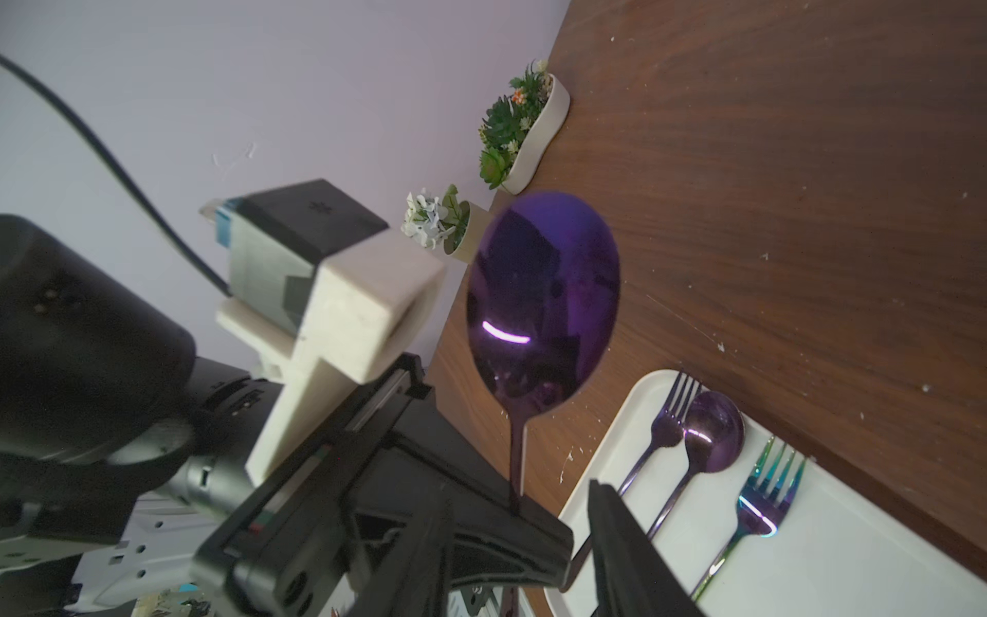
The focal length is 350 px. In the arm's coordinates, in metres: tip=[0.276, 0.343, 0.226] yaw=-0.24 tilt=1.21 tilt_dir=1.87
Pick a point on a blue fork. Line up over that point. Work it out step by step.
Blue fork: pixel (762, 510)
Spot straight below the gripper: (776, 505)
Offset right in the picture ≈ -0.009 m
Offset up in the picture ≈ -0.003 m
Picture right, in the arm's axes = (cos(yaw), sin(yaw)) = (cos(-0.24), sin(-0.24)) = (0.971, -0.238)
Picture up, in the arm's axes = (-sin(yaw), cos(yaw)) = (0.238, 0.971)
Move = offset right × picture right + offset up × picture up = -0.009 × (0.971, -0.238) + (-0.003) × (0.238, 0.971) = (-0.009, -0.001) m
New position = tip + move = (0.276, 0.343) + (-0.009, -0.001) = (0.267, 0.342) m
Distance to move = √((-0.009)² + (-0.001)²) = 0.009 m
Lined up to begin with (within 0.02 m)? 0.009 < 0.02, so yes
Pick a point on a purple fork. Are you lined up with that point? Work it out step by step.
Purple fork: pixel (666, 425)
Spot straight below the gripper: (776, 505)
Offset right in the picture ≈ -0.055 m
Offset up in the picture ≈ 0.048 m
Picture right, in the arm's axes = (cos(yaw), sin(yaw)) = (cos(-0.24), sin(-0.24)) = (0.971, -0.238)
Picture up, in the arm's axes = (-sin(yaw), cos(yaw)) = (0.238, 0.971)
Move = offset right × picture right + offset up × picture up = -0.055 × (0.971, -0.238) + 0.048 × (0.238, 0.971) = (-0.042, 0.060) m
New position = tip + move = (0.276, 0.343) + (-0.042, 0.060) = (0.234, 0.403) m
Distance to move = √((-0.042)² + 0.060²) = 0.073 m
Lined up (within 0.02 m)? 0.073 ≥ 0.02, so no
